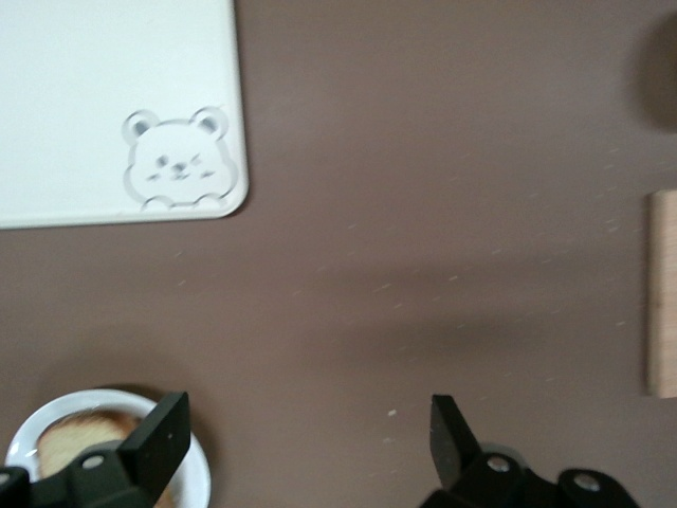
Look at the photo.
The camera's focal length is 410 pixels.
Q: the depth at pixel <639, 169> (mm)?
A: 438 mm
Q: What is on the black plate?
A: The plate is white; it holds bread.
Q: I need the actual distance from the plate @ <29, 436> to pixel <565, 235>, not the on-screen one. Give it in mm.
A: 639 mm
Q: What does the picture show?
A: A brown surface seen from above, with a white board bearing a bear design, a white plate of bread, a wooden object at the right edge and black gripper fingers at the bottom.
Q: What's the camera's distance to the bread @ <84, 432> (mm)?
A: 421 mm
Q: How far is the plate @ <29, 436> from me, looking through this camera (mm)?
A: 455 mm
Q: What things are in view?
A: White board with bear design, plate, bread, wooden object, gripper fingers
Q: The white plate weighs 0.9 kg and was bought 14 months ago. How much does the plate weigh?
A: The plate weighs 0.9 kg.
